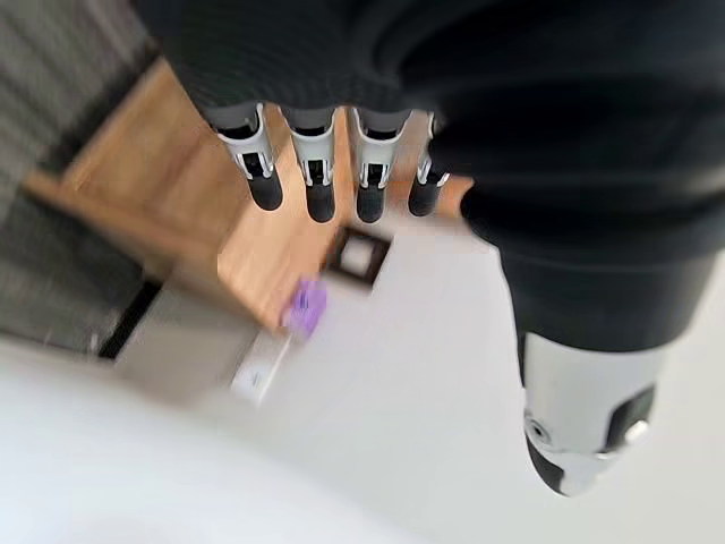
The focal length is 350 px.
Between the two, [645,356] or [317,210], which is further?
[317,210]

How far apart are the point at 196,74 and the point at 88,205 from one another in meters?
0.538

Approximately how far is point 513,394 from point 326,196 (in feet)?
2.022

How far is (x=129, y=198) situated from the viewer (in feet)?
1.562

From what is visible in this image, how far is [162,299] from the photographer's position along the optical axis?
2.520 ft

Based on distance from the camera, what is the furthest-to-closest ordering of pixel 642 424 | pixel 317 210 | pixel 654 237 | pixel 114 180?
pixel 114 180 > pixel 317 210 > pixel 642 424 > pixel 654 237

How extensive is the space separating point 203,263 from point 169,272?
25.9 centimetres

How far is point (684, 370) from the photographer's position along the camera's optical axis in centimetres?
65.3

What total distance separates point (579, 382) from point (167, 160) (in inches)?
22.23

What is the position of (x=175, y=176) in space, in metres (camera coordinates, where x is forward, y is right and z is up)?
(0.480, -0.262, 0.156)

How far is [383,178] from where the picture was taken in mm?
156

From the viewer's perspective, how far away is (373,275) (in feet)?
2.450

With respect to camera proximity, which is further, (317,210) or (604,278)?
(317,210)

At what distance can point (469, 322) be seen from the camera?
0.702m

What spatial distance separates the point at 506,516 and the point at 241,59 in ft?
2.375

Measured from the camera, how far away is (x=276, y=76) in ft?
0.222

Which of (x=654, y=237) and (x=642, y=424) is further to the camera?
(x=642, y=424)

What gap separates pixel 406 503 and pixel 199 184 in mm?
603

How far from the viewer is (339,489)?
624 millimetres

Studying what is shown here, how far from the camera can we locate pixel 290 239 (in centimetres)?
58.2

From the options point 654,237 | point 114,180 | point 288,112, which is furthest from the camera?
point 114,180

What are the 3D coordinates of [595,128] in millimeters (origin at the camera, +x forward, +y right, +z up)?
(45, 29, 21)

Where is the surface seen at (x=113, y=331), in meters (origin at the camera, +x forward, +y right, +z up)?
(0.755, -0.543, -0.087)
